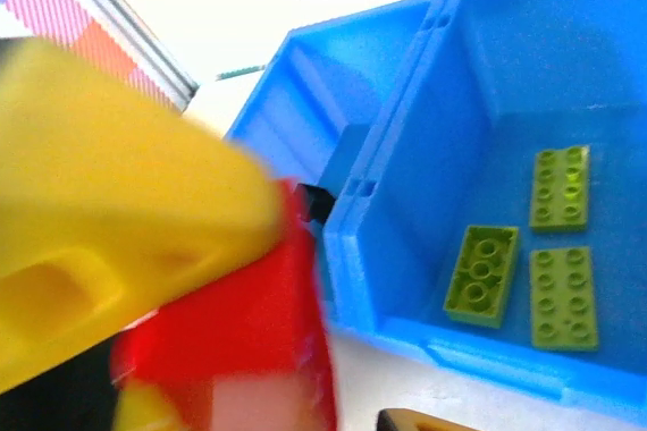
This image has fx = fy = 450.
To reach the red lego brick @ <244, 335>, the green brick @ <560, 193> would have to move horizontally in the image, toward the left.
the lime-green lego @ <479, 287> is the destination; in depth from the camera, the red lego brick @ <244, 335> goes farther
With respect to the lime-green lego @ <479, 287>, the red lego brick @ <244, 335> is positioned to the left in the frame.
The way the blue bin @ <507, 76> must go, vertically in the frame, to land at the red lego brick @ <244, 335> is down.
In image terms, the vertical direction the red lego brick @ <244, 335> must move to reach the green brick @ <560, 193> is up.
